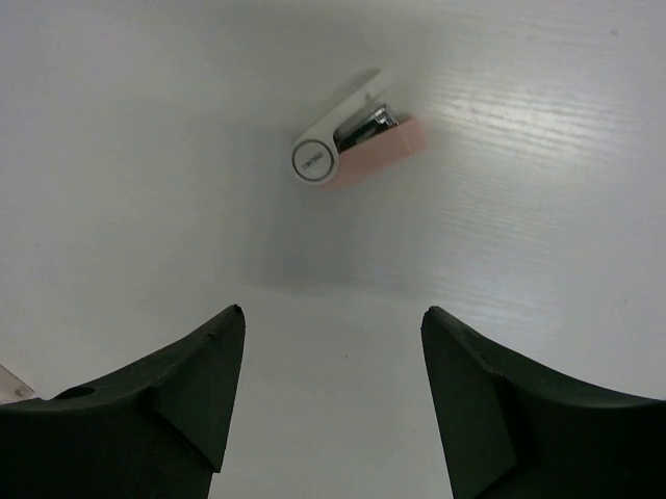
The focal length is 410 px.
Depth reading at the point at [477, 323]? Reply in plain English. The distance from the camera to the point at [477, 323] comes out to 25.2 cm.
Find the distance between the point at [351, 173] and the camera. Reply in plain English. The depth of the point at [351, 173] is 20.7 cm.
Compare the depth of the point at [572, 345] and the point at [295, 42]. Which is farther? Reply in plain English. Of the point at [572, 345] and the point at [295, 42], the one sitting further away is the point at [572, 345].
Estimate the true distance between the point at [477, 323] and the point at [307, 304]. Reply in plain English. The Euclidean distance from the point at [477, 323] to the point at [307, 304] measures 10.7 cm.
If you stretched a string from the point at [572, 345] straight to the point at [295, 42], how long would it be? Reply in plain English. A straight line from the point at [572, 345] to the point at [295, 42] would be 23.7 cm long.
